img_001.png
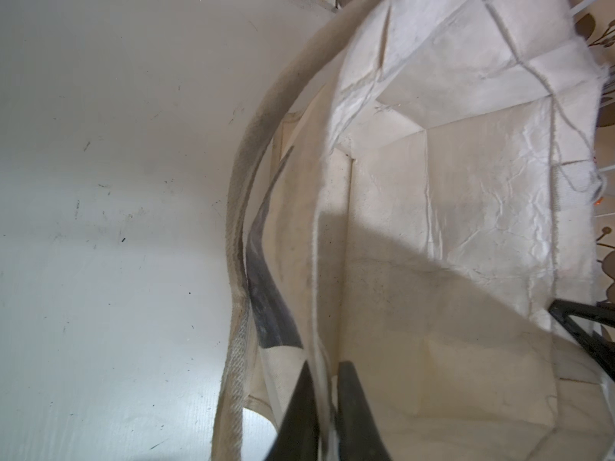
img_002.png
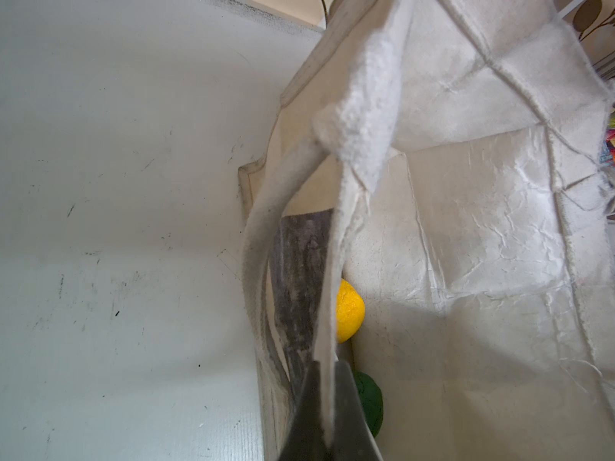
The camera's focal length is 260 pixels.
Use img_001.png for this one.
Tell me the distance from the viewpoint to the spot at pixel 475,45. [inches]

5.7 inches

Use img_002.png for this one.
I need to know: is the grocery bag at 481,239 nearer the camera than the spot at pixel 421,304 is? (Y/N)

Y

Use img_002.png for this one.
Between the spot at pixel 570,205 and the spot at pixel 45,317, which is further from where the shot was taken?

the spot at pixel 45,317

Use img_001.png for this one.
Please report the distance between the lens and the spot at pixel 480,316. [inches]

10.7 inches

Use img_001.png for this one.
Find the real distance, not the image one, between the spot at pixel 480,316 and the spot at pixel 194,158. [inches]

15.6 inches

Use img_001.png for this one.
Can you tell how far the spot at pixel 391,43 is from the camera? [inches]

3.7 inches

